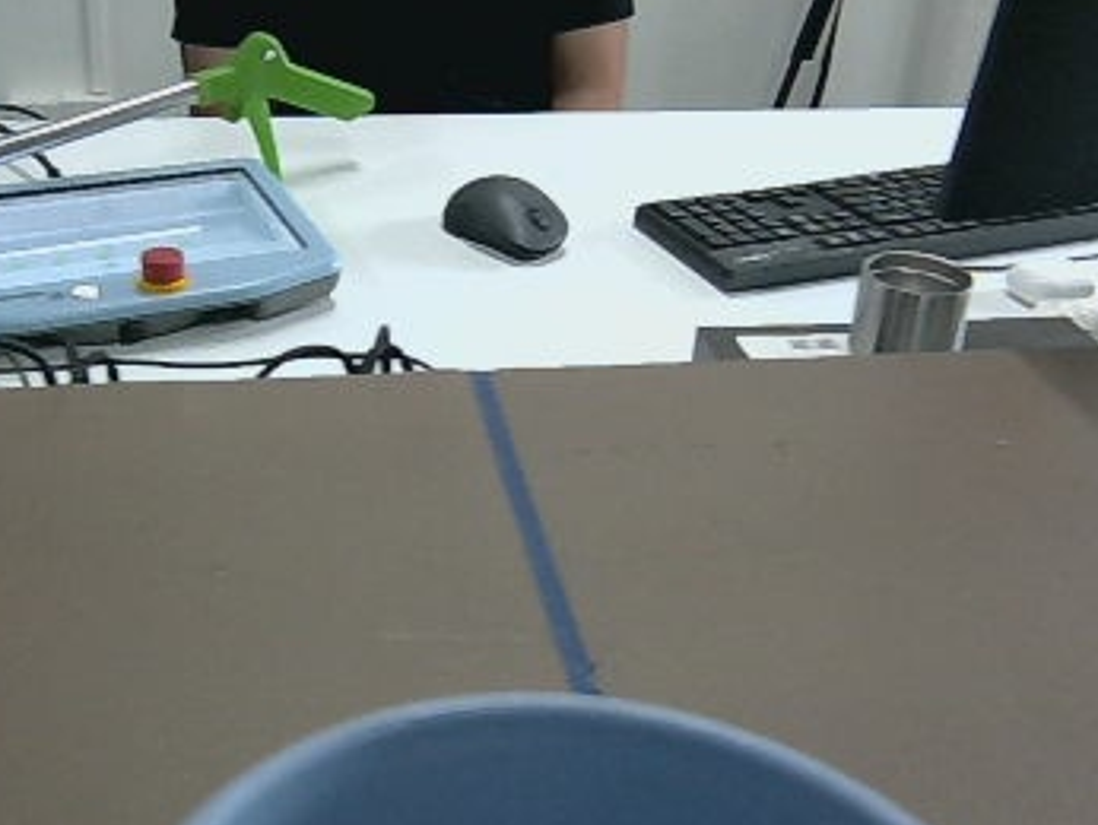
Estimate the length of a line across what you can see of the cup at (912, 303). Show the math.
Physical span ≈ 5.3 cm
Edge pixels: (858, 303), (966, 303)
Apparent span = 966 - 858 = 108 px
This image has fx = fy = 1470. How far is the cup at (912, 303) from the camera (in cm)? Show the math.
Distance = focal length × physical span / apparent span = 1470 × 5.3 / 108 = 72.1 cm
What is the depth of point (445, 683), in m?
0.499
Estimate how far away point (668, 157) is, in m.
1.272
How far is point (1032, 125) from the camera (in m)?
0.763
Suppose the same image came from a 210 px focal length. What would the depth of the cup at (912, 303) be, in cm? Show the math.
Distance = focal length × physical span / apparent span = 210 × 5.3 / 108 = 10.3 cm
